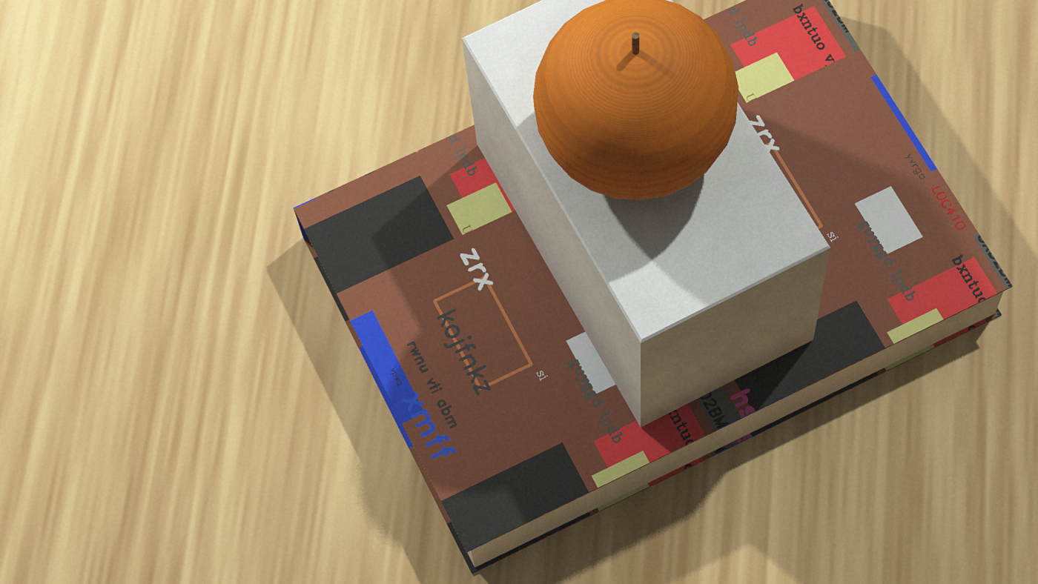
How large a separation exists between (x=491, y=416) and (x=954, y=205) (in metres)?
0.196

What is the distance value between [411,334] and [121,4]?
0.211 m

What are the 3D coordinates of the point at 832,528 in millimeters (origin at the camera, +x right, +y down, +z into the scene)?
(117, 89, 844)

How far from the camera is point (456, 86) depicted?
926mm

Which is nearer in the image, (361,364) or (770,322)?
(770,322)

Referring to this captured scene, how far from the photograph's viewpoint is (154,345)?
0.887 m

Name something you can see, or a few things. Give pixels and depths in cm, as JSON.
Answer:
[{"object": "box", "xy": [654, 261], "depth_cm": 76.7}]

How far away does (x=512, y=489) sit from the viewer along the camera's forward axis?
32.51 inches

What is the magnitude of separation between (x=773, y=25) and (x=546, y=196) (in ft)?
0.514

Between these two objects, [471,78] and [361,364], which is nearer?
[471,78]

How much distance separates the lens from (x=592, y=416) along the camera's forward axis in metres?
0.835

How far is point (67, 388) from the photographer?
2.892ft

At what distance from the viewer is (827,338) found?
843mm

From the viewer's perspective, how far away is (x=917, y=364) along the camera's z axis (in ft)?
2.848

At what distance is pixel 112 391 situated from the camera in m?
0.880

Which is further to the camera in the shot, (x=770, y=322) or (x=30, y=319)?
(x=30, y=319)

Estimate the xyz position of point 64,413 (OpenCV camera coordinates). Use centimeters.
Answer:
(-17.7, 4.7, 87.7)

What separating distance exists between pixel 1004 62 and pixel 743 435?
196mm
